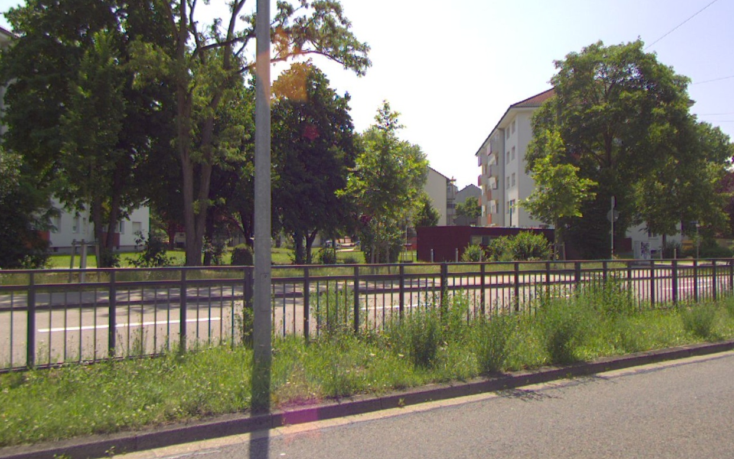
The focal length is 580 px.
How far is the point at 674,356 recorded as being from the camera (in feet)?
23.1

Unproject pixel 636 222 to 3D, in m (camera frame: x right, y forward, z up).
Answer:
(21.66, 49.30, 0.57)

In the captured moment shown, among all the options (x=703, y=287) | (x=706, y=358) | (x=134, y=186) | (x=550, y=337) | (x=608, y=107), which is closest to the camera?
(x=550, y=337)

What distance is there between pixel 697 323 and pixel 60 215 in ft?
145

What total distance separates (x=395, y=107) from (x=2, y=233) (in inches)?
538

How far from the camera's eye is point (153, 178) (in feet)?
83.5

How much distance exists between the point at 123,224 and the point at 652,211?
45.4 m

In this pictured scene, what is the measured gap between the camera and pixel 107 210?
76.6 feet

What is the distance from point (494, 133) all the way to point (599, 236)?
36433mm

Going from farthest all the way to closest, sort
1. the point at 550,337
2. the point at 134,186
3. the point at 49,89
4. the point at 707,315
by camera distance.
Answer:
the point at 134,186 → the point at 49,89 → the point at 707,315 → the point at 550,337

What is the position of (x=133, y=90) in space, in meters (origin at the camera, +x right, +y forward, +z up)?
(-9.06, 21.78, 5.18)

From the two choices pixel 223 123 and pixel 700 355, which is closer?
pixel 700 355

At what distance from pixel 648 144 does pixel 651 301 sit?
2959 centimetres

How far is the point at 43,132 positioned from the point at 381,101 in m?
12.2

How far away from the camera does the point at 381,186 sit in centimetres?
2048

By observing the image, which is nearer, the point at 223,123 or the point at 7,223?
the point at 7,223

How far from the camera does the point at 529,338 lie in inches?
273

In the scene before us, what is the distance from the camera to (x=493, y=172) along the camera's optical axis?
231 ft

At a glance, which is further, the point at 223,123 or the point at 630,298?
the point at 223,123

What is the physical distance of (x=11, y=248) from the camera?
17.2 metres

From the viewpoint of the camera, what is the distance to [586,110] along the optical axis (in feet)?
118

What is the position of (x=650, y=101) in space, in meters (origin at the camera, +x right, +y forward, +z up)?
(16.38, 35.53, 7.21)

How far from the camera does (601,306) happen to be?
8813 millimetres
